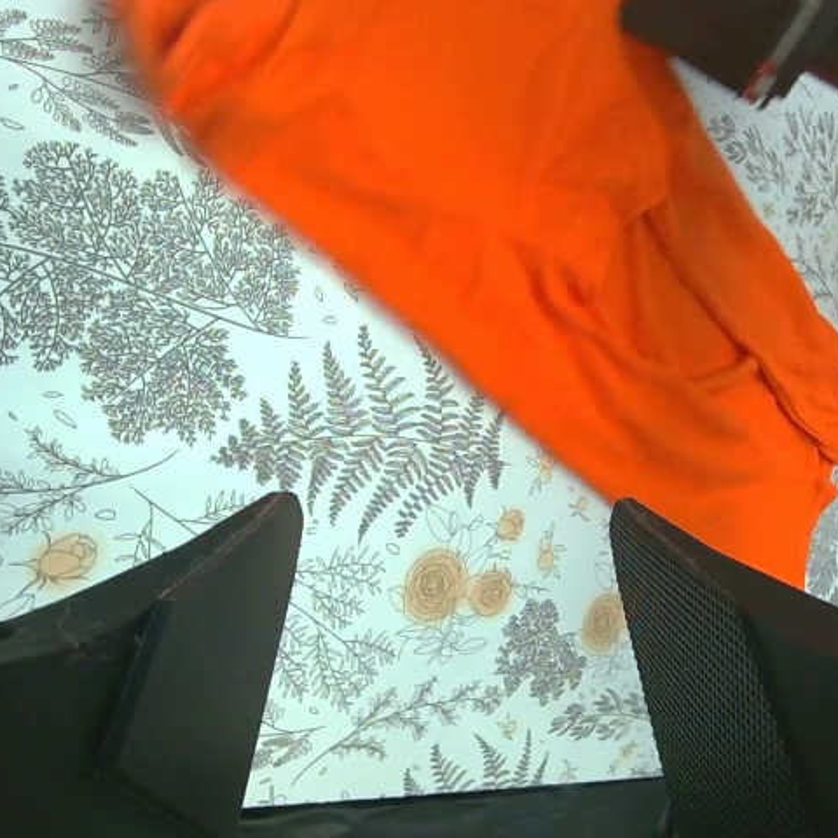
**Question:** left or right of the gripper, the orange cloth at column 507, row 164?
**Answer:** right

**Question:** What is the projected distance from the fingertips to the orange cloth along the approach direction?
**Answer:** 23.8 centimetres

